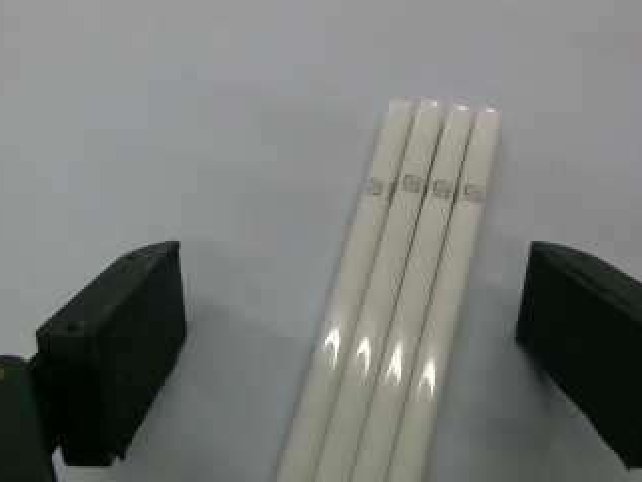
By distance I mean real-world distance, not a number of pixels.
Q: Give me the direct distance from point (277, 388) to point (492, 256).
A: The estimated distance from point (492, 256) to point (277, 388) is 62 mm.
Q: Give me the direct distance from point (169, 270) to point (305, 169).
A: The estimated distance from point (305, 169) to point (169, 270) is 56 mm.
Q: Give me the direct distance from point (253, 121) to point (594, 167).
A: The estimated distance from point (594, 167) to point (253, 121) is 100 mm.
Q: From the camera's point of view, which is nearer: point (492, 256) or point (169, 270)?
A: Between point (492, 256) and point (169, 270), the one that comes first in depth is point (169, 270).
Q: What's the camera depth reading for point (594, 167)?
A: From where the picture was taken, point (594, 167) is about 125 mm away.
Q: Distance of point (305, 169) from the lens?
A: Point (305, 169) is at a depth of 123 mm.
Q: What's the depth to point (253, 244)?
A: In camera coordinates, point (253, 244) has a depth of 112 mm.
